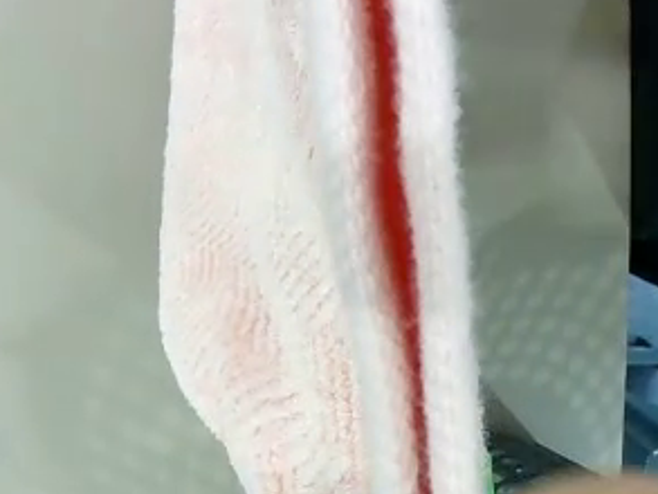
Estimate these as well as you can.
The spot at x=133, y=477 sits 53.1 cm from the camera.
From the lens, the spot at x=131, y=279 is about 51.1 cm away.
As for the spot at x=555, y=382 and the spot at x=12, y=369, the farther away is the spot at x=555, y=382.
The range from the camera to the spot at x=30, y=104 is 48.1 cm.
